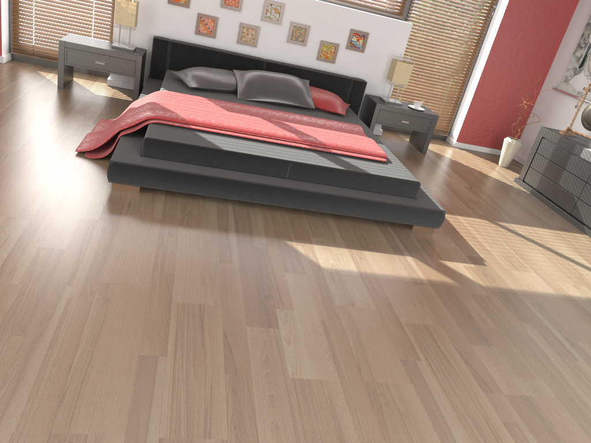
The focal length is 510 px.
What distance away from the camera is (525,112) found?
6.04 m

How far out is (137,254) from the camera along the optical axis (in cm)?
249

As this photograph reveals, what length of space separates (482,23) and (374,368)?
15.8 feet

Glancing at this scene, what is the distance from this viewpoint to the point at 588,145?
4.62 metres

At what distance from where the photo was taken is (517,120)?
5524 mm

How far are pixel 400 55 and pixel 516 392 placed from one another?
3845mm

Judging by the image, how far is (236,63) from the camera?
4993 millimetres

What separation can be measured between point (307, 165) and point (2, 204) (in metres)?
1.75

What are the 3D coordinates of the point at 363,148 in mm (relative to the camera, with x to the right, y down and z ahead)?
(504, -538, 3771)

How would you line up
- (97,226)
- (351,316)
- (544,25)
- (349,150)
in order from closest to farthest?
(351,316), (97,226), (349,150), (544,25)

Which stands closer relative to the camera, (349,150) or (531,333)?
(531,333)

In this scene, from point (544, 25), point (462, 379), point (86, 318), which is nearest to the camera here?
point (86, 318)

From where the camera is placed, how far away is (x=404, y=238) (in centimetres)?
337

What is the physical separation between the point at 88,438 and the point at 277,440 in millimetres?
585

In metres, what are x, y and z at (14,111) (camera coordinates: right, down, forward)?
(-2.11, -0.82, 3.83)

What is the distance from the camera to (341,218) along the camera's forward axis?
135 inches

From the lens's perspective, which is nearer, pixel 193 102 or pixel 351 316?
pixel 351 316

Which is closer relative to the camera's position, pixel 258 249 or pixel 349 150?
pixel 258 249

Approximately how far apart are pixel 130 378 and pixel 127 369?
47 millimetres

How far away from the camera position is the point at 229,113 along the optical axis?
3789 millimetres

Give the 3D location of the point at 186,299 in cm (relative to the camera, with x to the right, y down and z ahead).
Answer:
(-48, 34, 226)

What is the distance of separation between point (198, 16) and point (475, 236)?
3.28 meters

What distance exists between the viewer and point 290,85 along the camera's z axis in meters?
4.62
